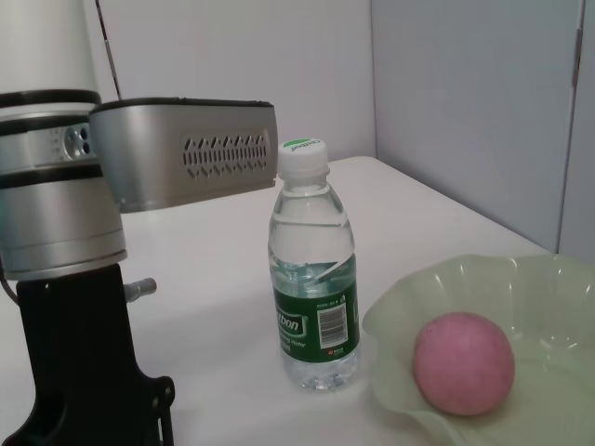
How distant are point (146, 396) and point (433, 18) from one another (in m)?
0.557

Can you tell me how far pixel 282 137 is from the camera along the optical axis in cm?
84.9

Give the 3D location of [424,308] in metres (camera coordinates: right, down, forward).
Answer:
(0.092, 0.064, 0.431)

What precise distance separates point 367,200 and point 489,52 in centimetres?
23.2

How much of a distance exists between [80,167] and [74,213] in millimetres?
21

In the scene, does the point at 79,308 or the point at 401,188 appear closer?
the point at 79,308

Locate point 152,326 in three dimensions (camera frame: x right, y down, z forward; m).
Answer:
(-0.136, 0.093, 0.511)

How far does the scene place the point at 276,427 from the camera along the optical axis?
388mm

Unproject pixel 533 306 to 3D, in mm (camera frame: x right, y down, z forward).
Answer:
(178, 64, 441)

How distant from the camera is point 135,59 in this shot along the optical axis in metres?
0.730

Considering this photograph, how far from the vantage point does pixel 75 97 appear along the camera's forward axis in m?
0.260

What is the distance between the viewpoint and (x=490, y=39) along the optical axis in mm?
582

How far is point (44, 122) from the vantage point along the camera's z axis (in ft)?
0.816

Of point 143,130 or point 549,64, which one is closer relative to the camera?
point 143,130

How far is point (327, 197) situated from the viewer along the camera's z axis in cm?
37.1

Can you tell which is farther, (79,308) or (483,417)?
(483,417)

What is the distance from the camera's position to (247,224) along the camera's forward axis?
2.281 feet

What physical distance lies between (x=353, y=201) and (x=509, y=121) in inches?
8.72

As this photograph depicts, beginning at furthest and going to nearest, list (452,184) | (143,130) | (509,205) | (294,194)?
1. (452,184)
2. (509,205)
3. (294,194)
4. (143,130)

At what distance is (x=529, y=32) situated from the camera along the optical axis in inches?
20.75

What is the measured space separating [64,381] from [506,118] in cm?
49.2

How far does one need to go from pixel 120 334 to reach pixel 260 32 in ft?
1.945

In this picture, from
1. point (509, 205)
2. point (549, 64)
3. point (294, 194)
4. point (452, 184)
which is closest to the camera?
point (294, 194)
